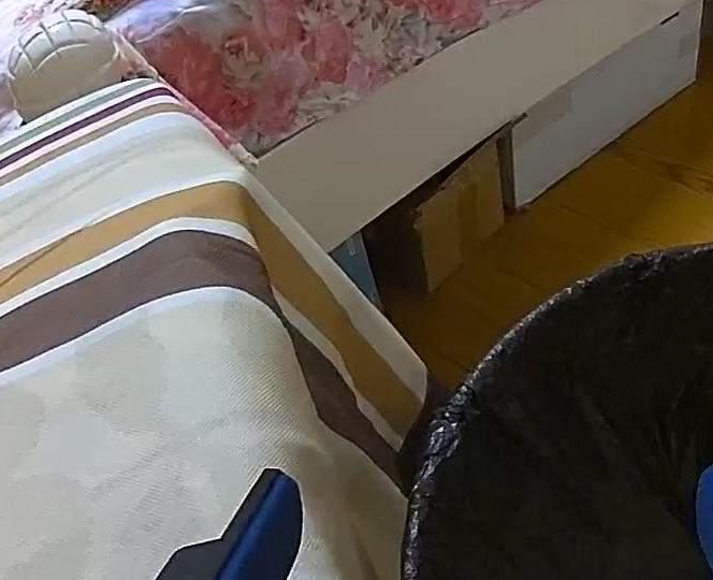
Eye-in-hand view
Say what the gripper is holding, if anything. Nothing visible
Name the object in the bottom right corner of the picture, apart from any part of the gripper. A bin with a black liner
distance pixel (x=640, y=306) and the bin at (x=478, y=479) 4.1 in
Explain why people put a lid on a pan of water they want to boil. A lid traps heat, so the water boils sooner.
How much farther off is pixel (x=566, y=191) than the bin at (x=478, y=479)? 36.0 in
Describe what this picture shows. A blue-tipped gripper is near a surface covered with a striped cloth and a black-lined round bin, with floral bedding and boxes on a wooden floor behind.
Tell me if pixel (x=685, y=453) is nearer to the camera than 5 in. no
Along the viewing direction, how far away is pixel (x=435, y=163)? 33.1 in
